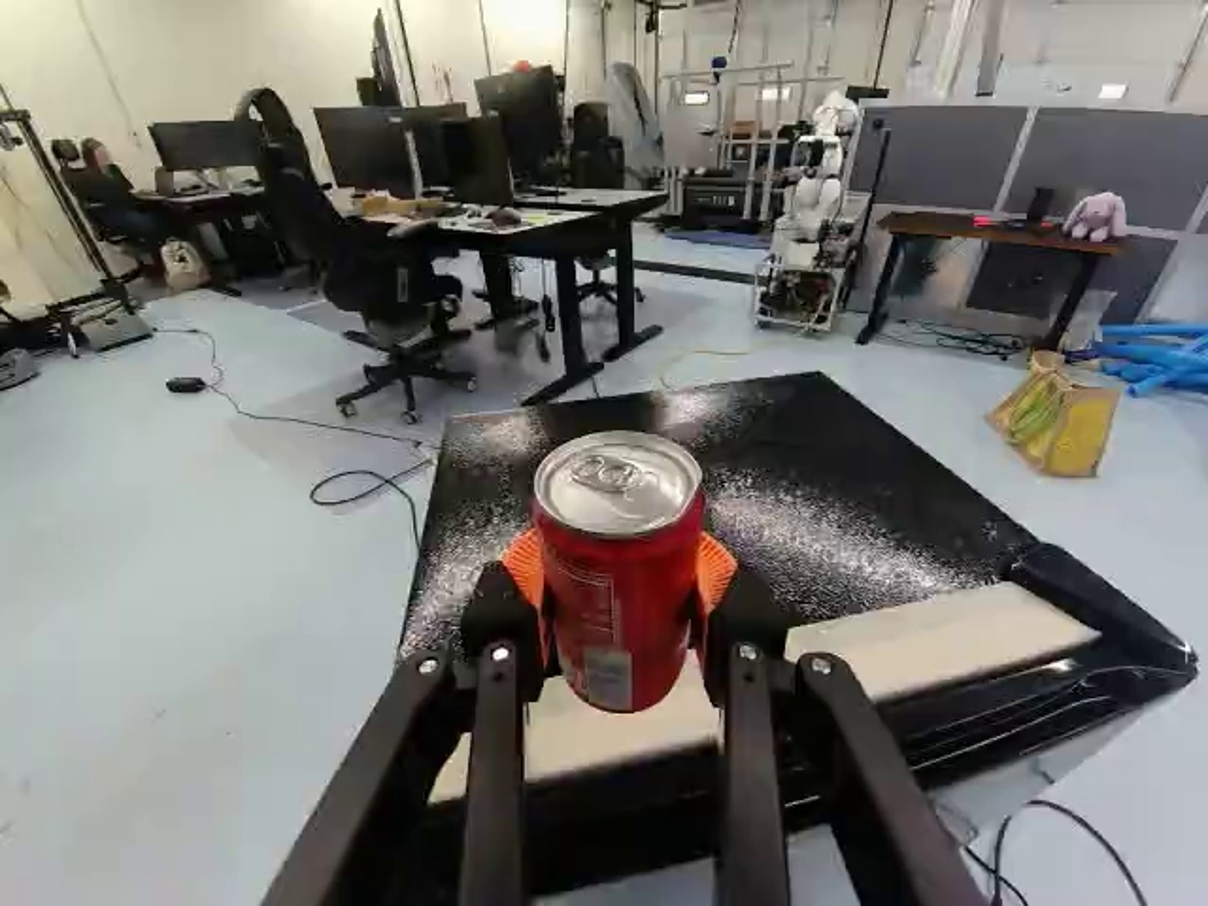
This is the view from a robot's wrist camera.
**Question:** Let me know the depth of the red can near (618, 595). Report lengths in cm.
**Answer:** 14.5 cm

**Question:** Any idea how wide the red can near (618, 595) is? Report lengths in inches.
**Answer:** 2.0 in

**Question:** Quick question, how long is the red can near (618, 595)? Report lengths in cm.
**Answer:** 11.0 cm

